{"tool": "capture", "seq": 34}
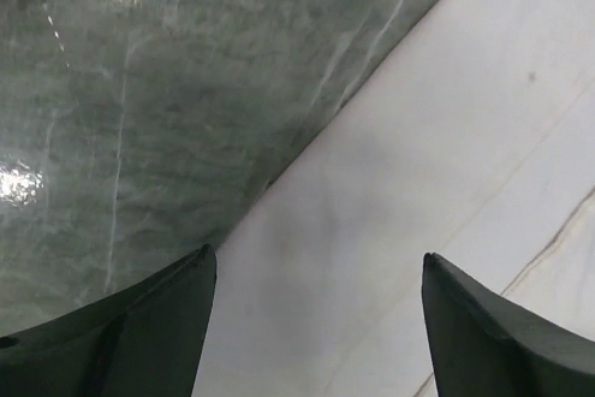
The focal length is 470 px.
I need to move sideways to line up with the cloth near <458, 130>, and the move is 6.6 cm right.
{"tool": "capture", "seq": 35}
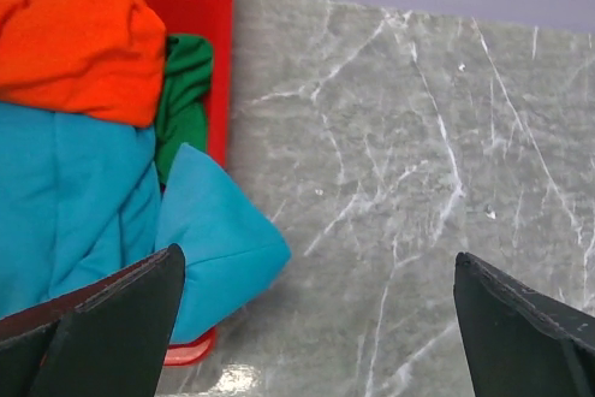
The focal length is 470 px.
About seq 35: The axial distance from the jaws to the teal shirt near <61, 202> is 14.8 cm.
